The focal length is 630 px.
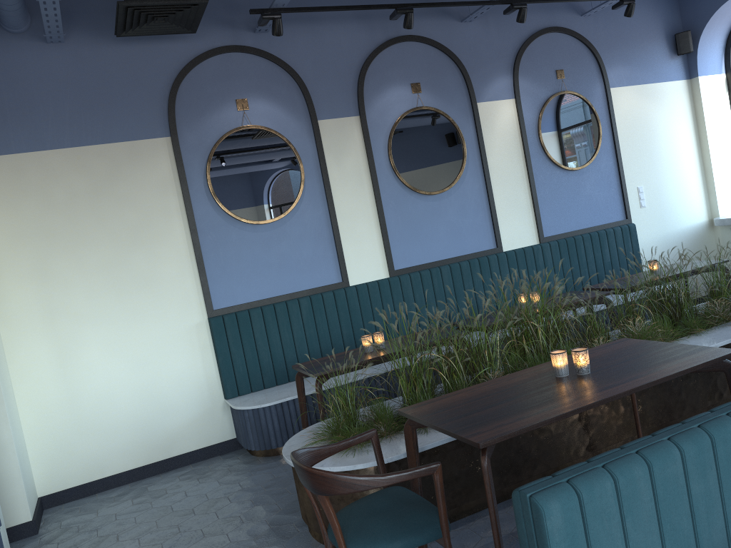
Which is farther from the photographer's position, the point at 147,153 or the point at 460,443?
the point at 147,153

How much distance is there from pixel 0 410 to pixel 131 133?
2290 millimetres

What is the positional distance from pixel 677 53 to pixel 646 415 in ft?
17.4

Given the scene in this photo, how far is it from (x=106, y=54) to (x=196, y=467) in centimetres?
338

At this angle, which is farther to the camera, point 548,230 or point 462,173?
point 548,230

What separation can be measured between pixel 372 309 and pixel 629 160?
11.8ft

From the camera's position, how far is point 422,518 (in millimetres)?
2459

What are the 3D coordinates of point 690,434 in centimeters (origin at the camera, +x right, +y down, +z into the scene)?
(83, 41, 161)

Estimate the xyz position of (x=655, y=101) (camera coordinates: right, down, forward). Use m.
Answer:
(3.37, -2.00, 7.34)

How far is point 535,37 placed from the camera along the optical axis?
6.65 meters

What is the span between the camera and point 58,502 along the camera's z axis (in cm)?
483

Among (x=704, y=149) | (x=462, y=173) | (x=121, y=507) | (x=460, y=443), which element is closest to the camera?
(x=460, y=443)

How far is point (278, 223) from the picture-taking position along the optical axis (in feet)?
18.2

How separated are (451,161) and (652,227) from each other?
2739mm

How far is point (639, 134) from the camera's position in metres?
7.24

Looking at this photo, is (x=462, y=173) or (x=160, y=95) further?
(x=462, y=173)

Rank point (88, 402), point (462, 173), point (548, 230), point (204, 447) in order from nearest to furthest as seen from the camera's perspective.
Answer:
point (88, 402), point (204, 447), point (462, 173), point (548, 230)

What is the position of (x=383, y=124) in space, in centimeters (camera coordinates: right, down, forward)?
(17, -141, 597)

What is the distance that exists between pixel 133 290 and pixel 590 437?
3556 mm

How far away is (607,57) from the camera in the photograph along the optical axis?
23.2ft

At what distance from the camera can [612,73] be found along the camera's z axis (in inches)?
279

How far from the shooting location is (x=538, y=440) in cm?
358

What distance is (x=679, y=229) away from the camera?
24.5 feet
